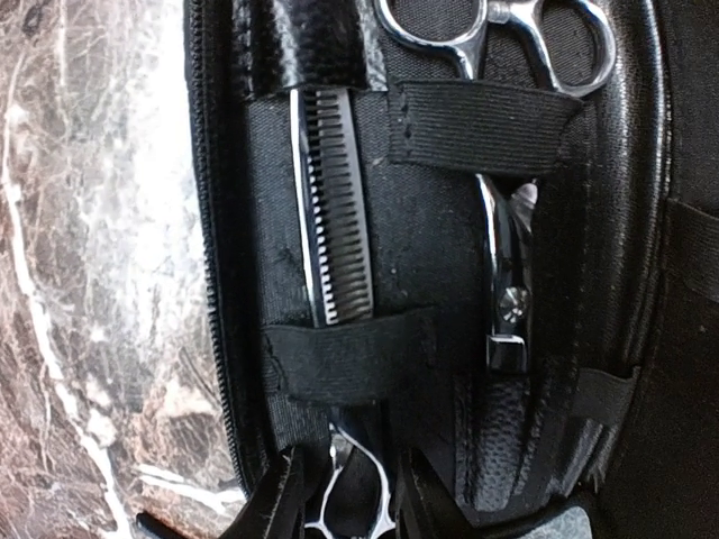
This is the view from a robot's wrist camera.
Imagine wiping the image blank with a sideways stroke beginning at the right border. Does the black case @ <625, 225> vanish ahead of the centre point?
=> yes
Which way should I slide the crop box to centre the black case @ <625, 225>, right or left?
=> right
